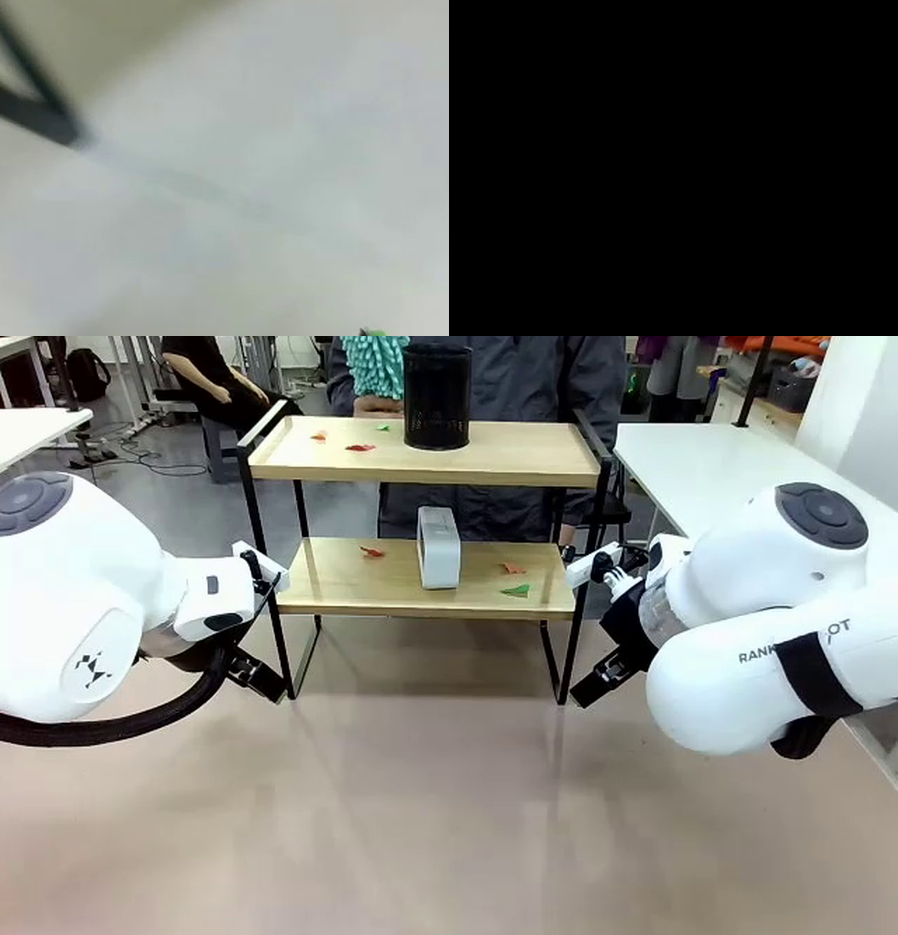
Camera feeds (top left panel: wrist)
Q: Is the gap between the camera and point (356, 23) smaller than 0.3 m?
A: Yes
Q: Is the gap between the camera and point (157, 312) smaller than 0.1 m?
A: No
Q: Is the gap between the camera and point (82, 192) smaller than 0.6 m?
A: Yes
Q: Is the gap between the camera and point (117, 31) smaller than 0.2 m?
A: No
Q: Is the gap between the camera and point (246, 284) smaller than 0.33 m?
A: Yes
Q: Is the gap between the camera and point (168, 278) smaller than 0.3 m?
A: Yes
